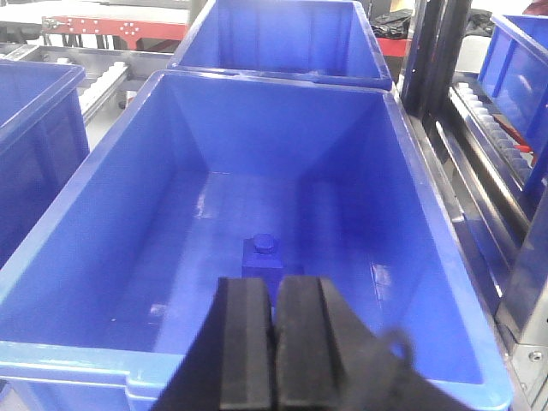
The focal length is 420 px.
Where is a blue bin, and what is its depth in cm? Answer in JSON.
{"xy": [318, 42], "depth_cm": 107.8}
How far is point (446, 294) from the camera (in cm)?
33.5
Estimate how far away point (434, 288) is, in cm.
35.9
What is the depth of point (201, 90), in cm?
64.0
